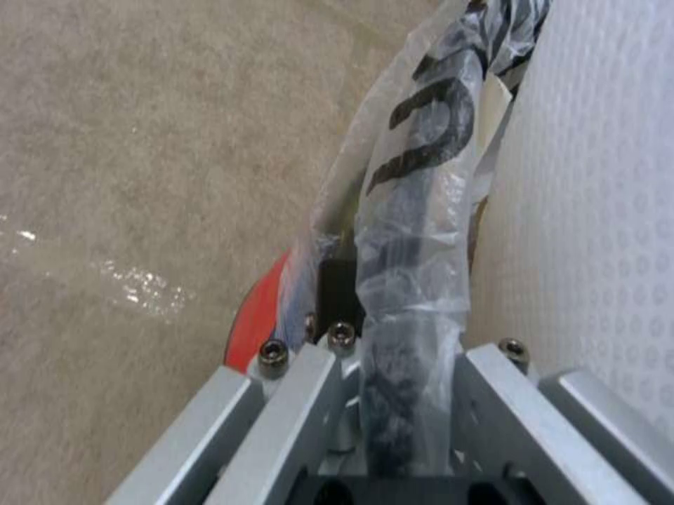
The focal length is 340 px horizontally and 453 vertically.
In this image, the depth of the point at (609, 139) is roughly 9.9 cm.
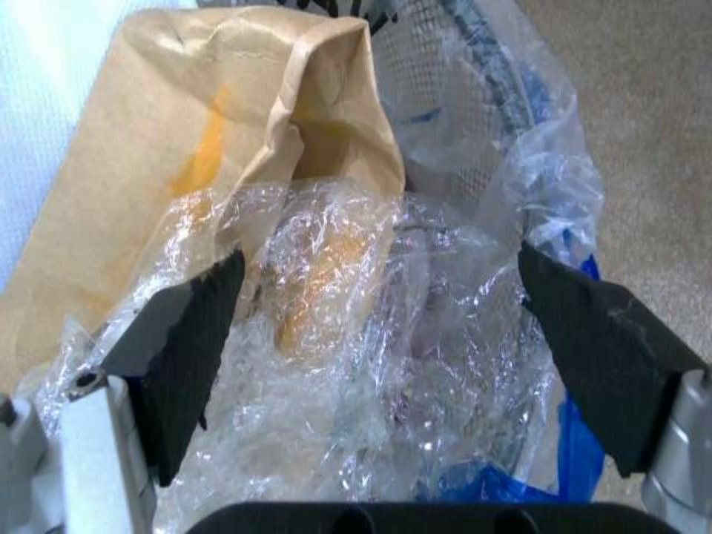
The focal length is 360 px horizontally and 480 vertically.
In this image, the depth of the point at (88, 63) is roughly 14.5 cm.
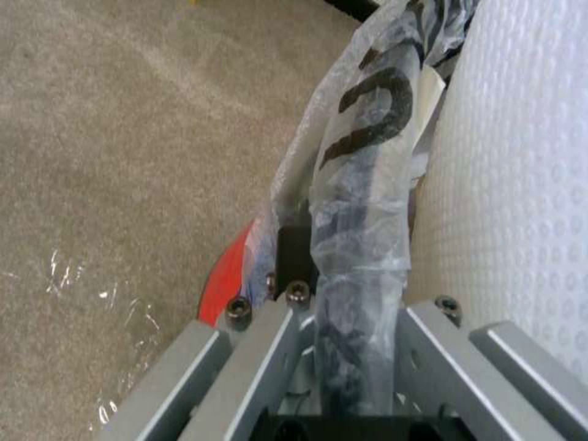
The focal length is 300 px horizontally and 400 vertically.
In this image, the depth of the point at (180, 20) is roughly 60.2 cm.
